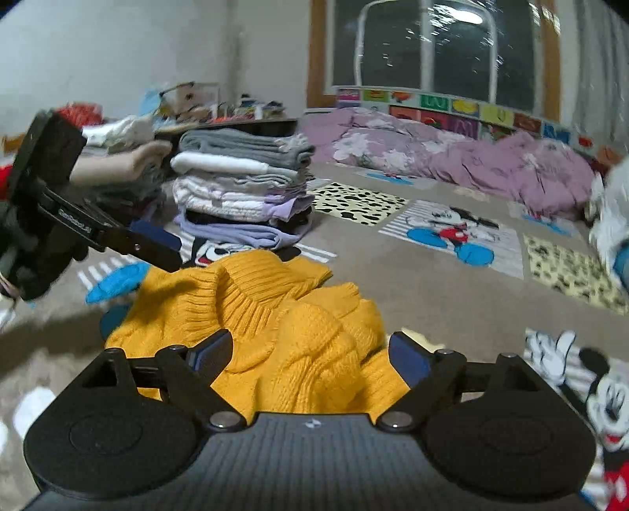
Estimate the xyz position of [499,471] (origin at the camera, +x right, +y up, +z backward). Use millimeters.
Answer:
(34, -38, -34)

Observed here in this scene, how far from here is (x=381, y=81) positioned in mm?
1423

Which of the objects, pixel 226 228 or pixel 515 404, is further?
pixel 226 228

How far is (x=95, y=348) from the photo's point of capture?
248 millimetres

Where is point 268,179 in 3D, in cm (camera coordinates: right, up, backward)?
(-6.8, 13.7, -45.5)

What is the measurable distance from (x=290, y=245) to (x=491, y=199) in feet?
2.85

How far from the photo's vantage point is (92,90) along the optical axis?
1142mm

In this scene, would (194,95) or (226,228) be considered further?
(194,95)

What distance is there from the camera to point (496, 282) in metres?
0.41

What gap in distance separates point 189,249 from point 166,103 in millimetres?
1622

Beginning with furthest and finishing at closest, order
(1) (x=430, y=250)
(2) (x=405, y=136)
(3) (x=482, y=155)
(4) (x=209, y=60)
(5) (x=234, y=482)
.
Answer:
(4) (x=209, y=60) → (2) (x=405, y=136) → (3) (x=482, y=155) → (1) (x=430, y=250) → (5) (x=234, y=482)

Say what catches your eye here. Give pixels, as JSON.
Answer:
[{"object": "sweater", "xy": [275, 315]}]

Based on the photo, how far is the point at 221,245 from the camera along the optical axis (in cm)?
48.5

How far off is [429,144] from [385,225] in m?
0.85

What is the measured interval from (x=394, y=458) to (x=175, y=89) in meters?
2.07

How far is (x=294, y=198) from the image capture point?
481 mm

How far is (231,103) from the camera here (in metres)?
2.02

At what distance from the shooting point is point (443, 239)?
1.790 feet
